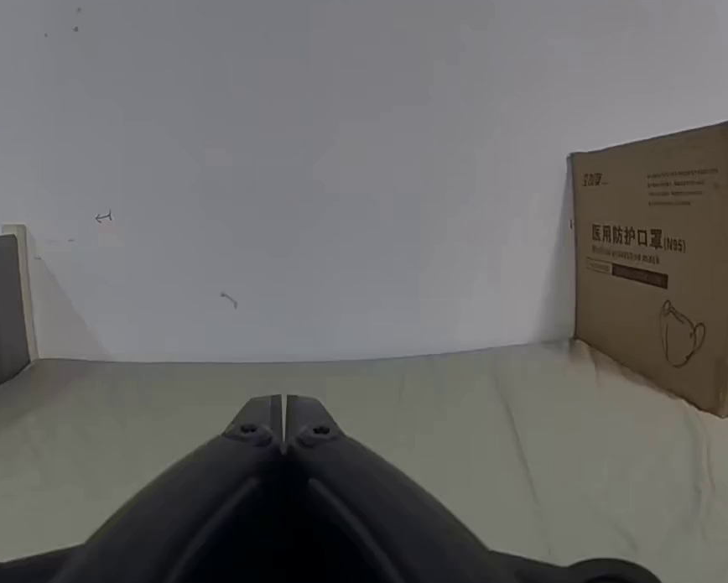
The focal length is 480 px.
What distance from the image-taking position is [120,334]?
3.864 ft

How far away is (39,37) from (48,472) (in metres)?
1.18

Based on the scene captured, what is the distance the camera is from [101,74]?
1.05 meters

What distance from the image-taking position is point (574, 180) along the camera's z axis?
3.953 ft

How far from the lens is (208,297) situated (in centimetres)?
117.8

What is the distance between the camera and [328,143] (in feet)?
3.72

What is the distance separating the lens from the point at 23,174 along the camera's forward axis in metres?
1.07

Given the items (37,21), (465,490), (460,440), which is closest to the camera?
(465,490)

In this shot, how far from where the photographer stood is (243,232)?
115.6cm

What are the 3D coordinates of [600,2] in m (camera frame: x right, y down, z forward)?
(0.730, -0.787, 1.118)

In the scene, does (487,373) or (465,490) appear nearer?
(465,490)

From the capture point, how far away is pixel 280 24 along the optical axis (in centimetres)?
106.7

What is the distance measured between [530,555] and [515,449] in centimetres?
25.2

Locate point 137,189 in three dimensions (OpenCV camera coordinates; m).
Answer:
(-0.585, -0.252, 1.114)

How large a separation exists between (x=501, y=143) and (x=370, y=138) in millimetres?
345

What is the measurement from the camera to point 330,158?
3.741 feet

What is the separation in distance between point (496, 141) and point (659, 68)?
617 mm

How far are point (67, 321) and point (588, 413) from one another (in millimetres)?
1275

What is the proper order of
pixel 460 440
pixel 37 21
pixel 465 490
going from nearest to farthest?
pixel 465 490
pixel 460 440
pixel 37 21

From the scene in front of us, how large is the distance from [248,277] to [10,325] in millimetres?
655

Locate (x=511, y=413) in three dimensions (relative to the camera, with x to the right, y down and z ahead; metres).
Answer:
(0.271, 0.228, 0.848)

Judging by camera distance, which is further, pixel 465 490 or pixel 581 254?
pixel 581 254

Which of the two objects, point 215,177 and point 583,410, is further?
point 215,177
